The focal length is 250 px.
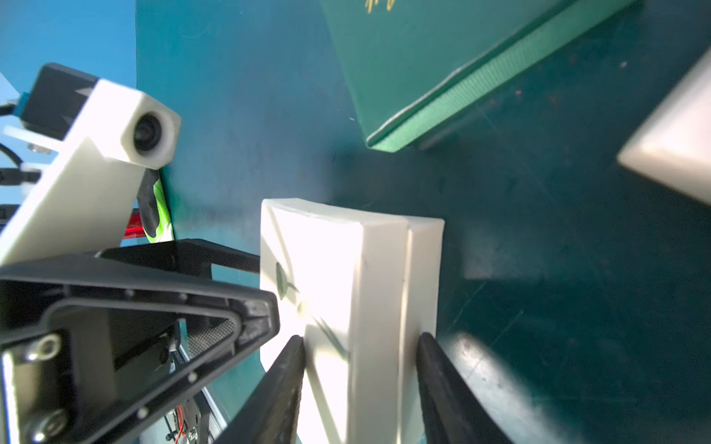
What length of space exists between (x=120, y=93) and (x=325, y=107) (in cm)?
9.5

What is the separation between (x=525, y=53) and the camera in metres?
0.071

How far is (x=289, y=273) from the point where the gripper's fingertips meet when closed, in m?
0.041

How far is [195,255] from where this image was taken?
6.00 inches

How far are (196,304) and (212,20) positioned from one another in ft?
0.872

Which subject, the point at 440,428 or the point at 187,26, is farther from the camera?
the point at 187,26

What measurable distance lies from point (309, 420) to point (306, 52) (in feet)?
0.589

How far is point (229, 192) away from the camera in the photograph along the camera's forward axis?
232 millimetres

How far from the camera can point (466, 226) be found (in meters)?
0.102

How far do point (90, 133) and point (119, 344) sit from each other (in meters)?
0.084

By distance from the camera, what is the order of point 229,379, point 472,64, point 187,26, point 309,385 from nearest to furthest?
point 472,64
point 309,385
point 229,379
point 187,26

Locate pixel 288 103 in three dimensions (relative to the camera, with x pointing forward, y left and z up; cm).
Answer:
(17.1, 4.5, 7.1)

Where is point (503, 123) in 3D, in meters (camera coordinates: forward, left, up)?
(0.092, -0.055, 0.031)

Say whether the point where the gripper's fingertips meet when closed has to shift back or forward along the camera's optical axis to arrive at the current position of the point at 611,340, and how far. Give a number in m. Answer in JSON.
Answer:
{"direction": "back", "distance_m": 0.018}

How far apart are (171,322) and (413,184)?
0.464 ft

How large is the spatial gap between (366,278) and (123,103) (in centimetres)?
12.5

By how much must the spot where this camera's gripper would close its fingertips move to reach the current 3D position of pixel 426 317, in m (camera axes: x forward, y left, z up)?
(0.001, -0.027, 0.014)

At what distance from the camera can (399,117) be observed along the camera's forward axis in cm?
8.2

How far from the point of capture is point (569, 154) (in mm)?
81

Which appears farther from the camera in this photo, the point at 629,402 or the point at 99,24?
the point at 99,24

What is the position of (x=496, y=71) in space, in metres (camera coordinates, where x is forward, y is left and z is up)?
(0.074, -0.042, 0.040)

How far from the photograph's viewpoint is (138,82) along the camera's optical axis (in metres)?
0.434

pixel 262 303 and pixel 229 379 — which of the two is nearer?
pixel 262 303

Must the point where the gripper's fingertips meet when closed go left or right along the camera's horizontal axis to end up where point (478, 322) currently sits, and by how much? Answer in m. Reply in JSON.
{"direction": "right", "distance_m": 0.050}

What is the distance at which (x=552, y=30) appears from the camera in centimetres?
6.5

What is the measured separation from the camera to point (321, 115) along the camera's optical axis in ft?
0.499

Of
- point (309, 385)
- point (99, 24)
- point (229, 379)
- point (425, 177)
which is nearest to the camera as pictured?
point (309, 385)
